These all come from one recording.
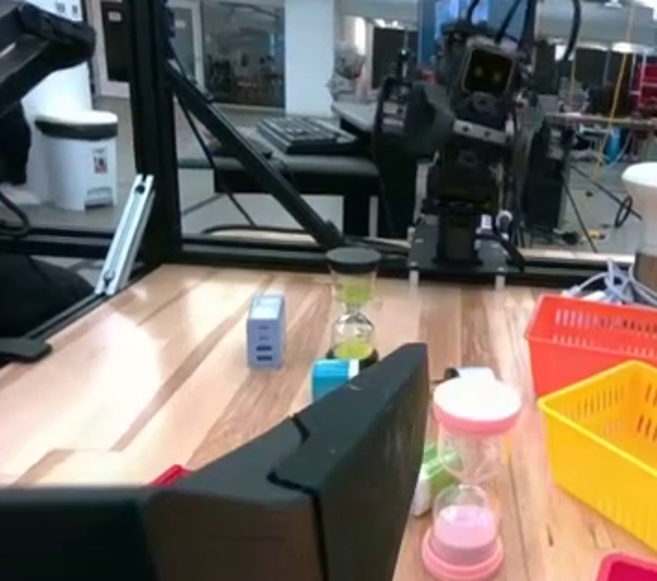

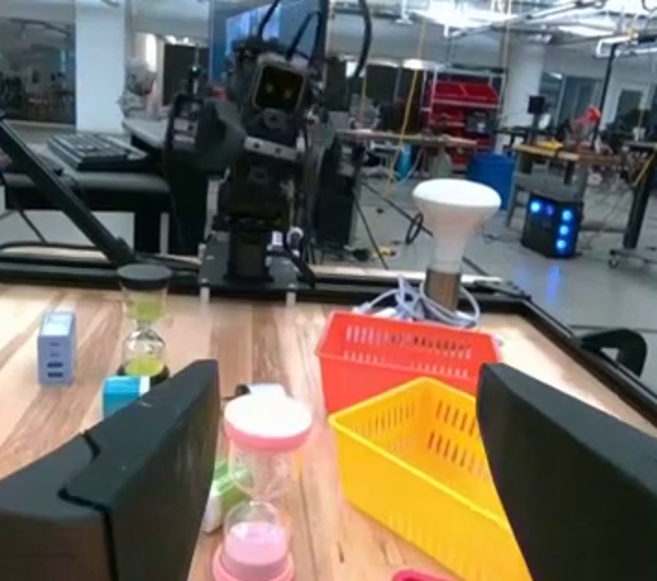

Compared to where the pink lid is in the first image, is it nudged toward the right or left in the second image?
Left
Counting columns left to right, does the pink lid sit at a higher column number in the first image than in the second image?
Yes
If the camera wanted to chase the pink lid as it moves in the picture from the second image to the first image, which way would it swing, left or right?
Right
